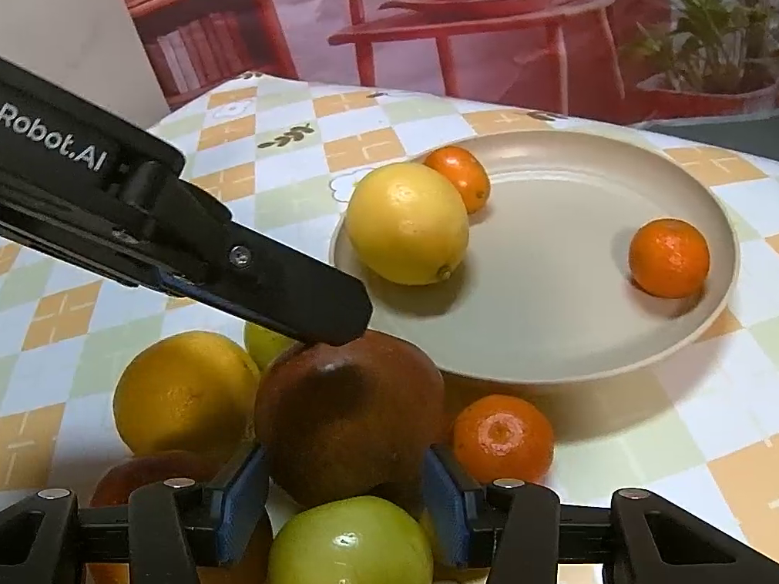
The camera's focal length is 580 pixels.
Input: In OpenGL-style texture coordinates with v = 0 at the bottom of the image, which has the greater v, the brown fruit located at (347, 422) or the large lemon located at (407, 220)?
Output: the large lemon
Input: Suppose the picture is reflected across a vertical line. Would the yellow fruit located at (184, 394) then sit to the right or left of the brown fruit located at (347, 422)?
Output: right
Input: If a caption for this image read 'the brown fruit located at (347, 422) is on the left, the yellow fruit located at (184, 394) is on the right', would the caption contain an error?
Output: yes
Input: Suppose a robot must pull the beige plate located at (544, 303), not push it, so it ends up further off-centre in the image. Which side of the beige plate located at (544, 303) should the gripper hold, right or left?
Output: right
